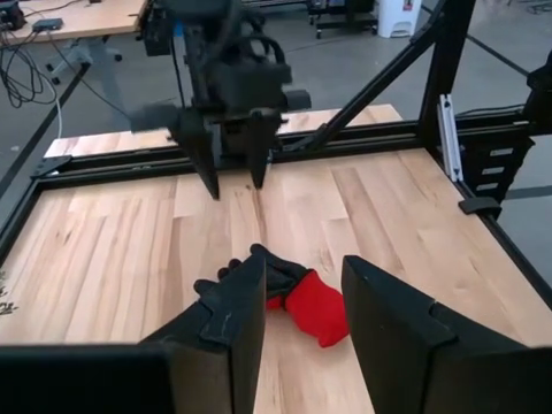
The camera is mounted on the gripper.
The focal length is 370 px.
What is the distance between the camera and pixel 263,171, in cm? About 41.4cm
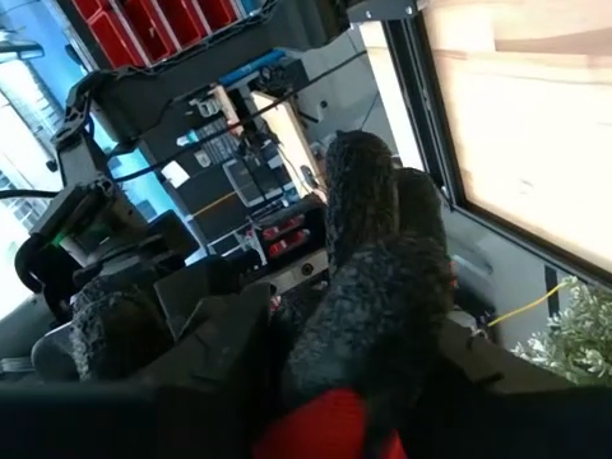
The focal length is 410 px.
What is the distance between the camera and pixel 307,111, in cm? About 440.8cm
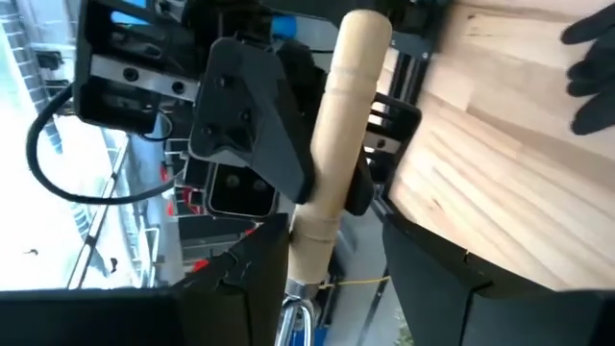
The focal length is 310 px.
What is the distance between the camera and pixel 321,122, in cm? About 10.8cm
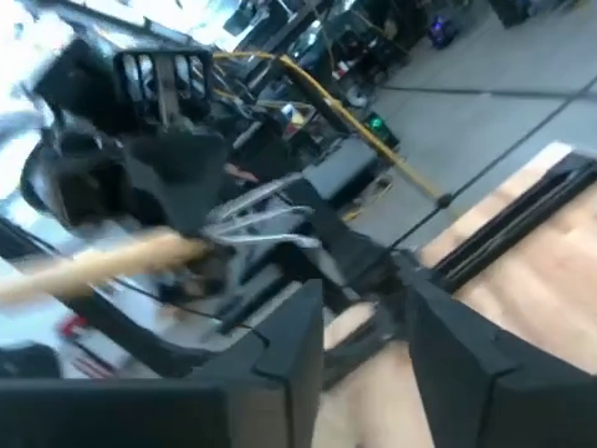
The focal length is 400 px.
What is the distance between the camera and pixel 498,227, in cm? About 65.0cm
